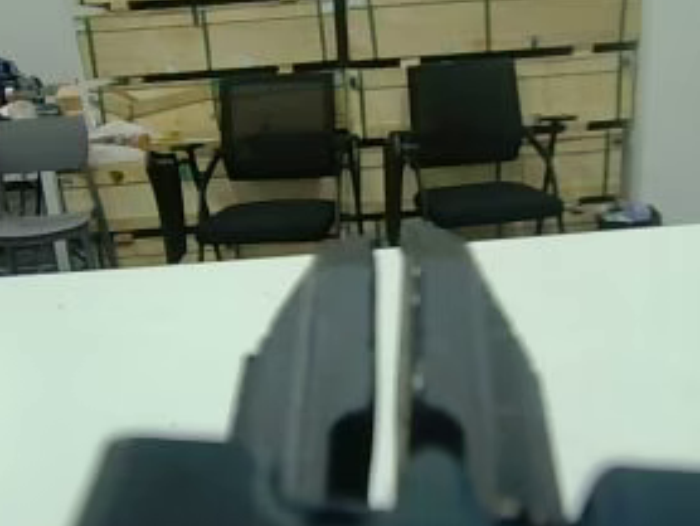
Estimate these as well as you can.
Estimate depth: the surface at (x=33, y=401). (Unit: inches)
It's about 16.8 inches away.
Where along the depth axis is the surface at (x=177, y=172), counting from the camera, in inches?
It's 92.6 inches away.
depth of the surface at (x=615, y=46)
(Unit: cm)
Looks like 255.0 centimetres.
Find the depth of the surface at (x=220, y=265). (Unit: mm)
Approximately 700 millimetres.
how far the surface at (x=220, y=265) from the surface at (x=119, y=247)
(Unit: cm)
It comes to 207.3 centimetres.
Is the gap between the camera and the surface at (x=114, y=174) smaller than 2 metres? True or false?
False
